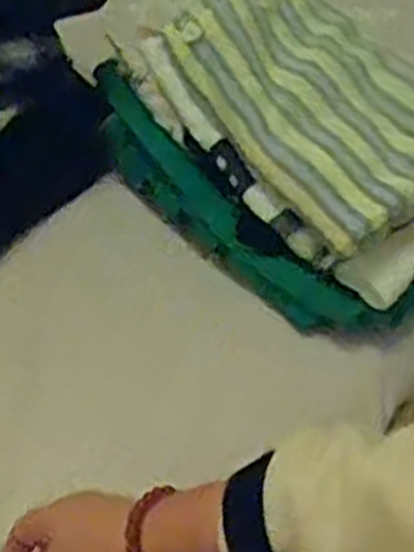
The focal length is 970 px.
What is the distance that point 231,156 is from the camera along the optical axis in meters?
0.725

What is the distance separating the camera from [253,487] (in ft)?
1.462

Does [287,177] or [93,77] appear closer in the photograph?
[287,177]

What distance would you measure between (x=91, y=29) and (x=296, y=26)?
15.7cm

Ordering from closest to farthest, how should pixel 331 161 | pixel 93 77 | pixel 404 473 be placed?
1. pixel 404 473
2. pixel 331 161
3. pixel 93 77

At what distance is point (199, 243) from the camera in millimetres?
737

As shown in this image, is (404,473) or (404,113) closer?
(404,473)

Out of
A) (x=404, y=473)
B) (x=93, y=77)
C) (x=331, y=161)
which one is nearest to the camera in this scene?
(x=404, y=473)

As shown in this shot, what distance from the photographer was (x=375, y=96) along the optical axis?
70.6 centimetres

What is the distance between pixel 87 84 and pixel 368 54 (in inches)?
8.51

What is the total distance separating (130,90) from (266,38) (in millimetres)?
112

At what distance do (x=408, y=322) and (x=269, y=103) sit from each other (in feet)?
0.610

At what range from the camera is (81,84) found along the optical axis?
2.497 ft

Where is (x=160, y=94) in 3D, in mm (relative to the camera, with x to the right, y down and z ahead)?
(-36, -140, 755)

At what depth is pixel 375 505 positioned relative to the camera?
39.0cm

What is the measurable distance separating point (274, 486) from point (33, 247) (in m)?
0.383

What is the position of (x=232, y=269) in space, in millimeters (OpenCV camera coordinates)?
(19, -5, 728)

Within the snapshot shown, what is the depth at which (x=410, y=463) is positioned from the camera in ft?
1.272

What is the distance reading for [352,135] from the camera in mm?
691

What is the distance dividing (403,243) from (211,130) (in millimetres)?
163

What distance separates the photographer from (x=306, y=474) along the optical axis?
1.356ft

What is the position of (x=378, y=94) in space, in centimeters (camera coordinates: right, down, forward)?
(12.1, -12.8, 70.5)
